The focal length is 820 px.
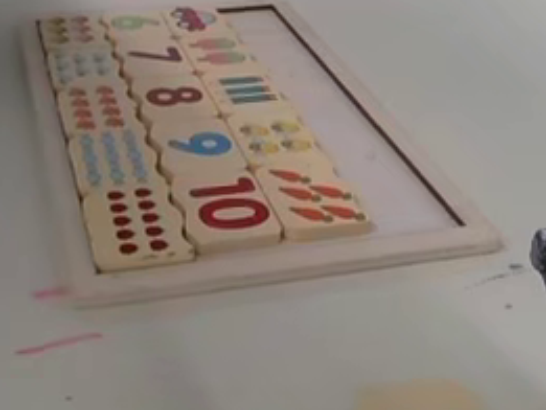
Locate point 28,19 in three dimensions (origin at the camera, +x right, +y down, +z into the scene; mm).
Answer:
(-115, -87, 375)

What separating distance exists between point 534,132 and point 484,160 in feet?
0.105

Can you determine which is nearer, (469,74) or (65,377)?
(65,377)

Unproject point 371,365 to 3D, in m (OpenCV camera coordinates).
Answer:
(0.024, 0.041, 0.211)

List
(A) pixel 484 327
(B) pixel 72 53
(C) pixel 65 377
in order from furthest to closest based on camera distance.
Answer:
(B) pixel 72 53 → (A) pixel 484 327 → (C) pixel 65 377

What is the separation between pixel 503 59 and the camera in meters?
0.374

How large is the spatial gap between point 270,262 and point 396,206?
0.054m

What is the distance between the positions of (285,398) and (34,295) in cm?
7.5

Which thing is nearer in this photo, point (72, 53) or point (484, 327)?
point (484, 327)

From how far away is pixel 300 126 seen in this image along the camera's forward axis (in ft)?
0.983

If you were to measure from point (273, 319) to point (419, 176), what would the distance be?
0.299ft

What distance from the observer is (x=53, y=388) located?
7.64 inches

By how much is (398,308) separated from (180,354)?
62 millimetres

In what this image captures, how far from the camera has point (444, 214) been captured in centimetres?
26.9

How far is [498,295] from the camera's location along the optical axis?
24.0 centimetres

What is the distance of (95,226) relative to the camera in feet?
0.791

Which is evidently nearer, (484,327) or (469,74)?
(484,327)

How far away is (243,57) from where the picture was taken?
343mm

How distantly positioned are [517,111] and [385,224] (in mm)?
103

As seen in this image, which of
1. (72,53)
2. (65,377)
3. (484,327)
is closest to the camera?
(65,377)

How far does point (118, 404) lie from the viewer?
7.55 inches

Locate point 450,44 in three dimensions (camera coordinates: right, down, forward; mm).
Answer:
(80, -72, 383)

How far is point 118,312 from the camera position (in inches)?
8.59
